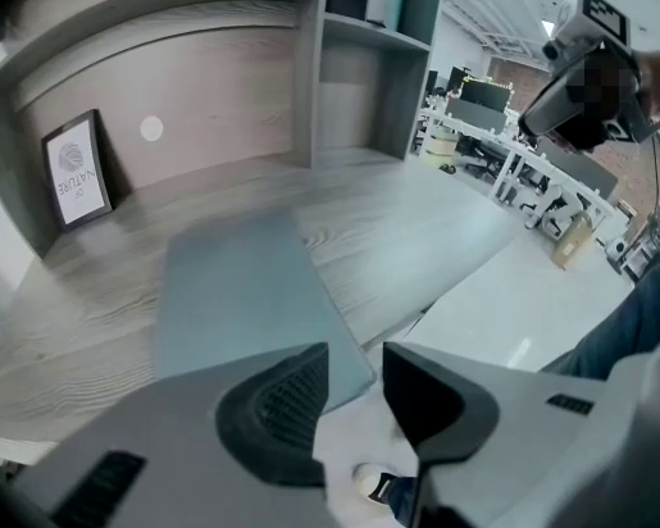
* **pixel [518, 268] camera distance (cm):** 116.1
* **distance from pixel [239, 319] to pixel [230, 285] (cm):** 3.9
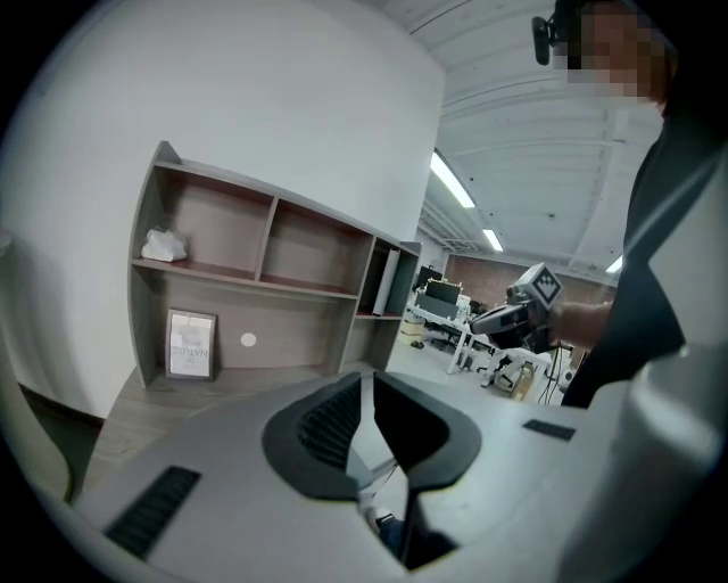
* **pixel [358, 352] camera distance (cm):** 80.0
* **distance from pixel [288, 142] to pixel [342, 165] (cm):** 20.3
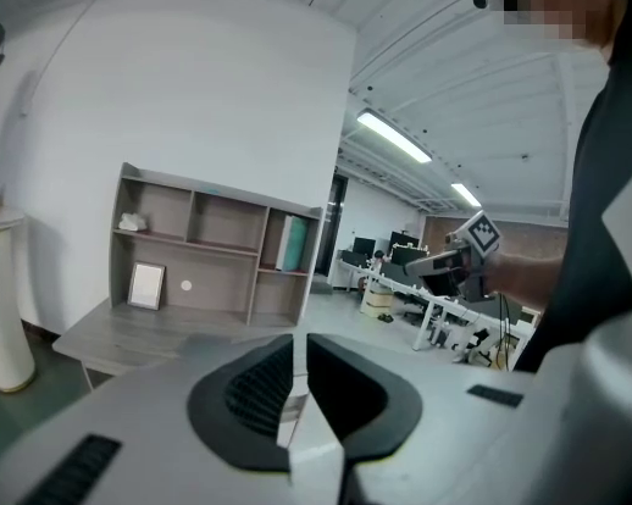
* **pixel [380, 192] camera distance (cm):** 448.5
* **distance from pixel [454, 184] to pixel [380, 192] (cm):** 193.6
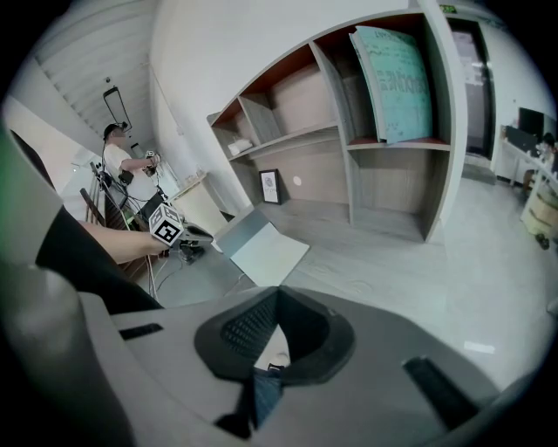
* **pixel [325, 264] camera distance (cm):** 37.5
* **distance from pixel [355, 150] to pixel [377, 237] (cm):** 28.5
